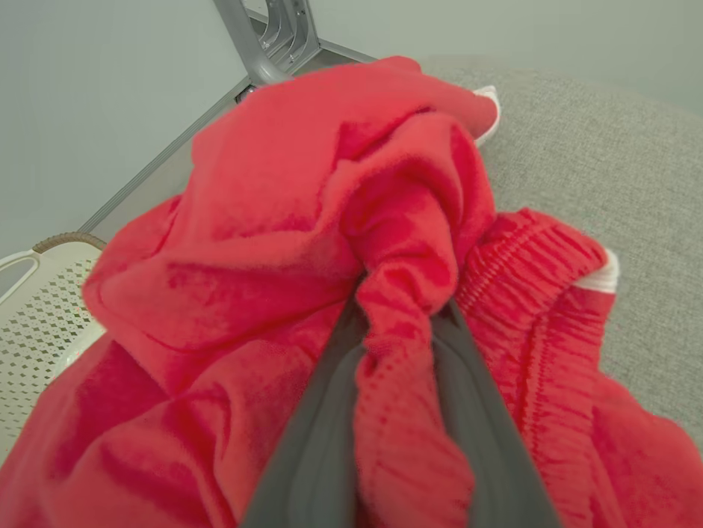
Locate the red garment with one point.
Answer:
[249, 243]

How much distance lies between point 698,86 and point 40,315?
35.20 inches

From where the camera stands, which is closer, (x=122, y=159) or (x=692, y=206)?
(x=692, y=206)

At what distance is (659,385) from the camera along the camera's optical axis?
13.9cm

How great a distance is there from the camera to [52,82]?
0.459 m

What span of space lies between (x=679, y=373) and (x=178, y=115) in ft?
2.268

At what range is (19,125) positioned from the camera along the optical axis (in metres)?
0.454

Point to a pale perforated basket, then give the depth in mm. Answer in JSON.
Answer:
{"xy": [9, 325], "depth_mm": 499}

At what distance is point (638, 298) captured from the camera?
0.157 meters

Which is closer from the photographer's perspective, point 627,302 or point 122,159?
point 627,302

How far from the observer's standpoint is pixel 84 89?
0.490m

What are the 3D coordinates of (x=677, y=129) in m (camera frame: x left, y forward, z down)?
(-0.208, 0.206, -0.086)

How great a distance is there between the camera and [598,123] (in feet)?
0.710

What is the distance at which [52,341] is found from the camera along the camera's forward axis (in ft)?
1.809

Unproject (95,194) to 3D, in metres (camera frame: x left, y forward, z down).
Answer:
(0.376, 0.572, -0.104)

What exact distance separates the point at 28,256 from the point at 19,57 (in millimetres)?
231

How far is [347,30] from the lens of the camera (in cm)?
66.1

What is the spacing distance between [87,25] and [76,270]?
0.308 metres

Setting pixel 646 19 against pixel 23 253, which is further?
pixel 23 253
